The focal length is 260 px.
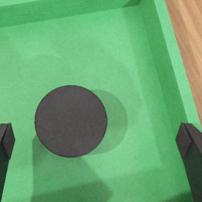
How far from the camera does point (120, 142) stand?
17.4 cm

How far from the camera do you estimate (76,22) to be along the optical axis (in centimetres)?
18.6

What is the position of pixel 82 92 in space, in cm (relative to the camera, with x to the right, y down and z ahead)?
(-1.1, -0.5, 15.5)

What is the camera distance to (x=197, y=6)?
20.4 centimetres

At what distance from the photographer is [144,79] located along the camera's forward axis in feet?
0.604

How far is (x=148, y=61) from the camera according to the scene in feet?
0.614

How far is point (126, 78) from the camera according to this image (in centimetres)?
18.3

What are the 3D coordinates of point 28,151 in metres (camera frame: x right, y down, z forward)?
(-0.047, 0.032, 0.166)

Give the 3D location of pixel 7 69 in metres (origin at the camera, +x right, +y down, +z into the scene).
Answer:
(-0.064, -0.022, 0.174)

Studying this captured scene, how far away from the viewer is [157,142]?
17.7 cm

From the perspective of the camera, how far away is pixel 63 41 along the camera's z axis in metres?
0.182

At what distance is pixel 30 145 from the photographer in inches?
6.55
